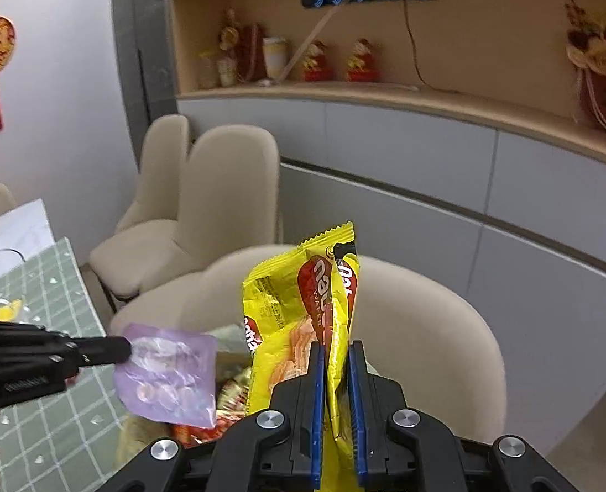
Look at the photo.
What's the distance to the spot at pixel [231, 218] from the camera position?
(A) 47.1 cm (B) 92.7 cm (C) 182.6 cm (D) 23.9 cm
(B) 92.7 cm
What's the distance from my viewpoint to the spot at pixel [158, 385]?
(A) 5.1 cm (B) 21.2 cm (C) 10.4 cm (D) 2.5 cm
(B) 21.2 cm
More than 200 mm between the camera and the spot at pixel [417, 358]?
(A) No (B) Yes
(B) Yes
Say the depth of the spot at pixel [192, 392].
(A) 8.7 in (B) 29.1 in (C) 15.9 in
(A) 8.7 in
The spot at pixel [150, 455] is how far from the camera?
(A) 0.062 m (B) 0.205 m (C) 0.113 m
(A) 0.062 m
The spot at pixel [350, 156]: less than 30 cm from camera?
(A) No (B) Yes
(A) No
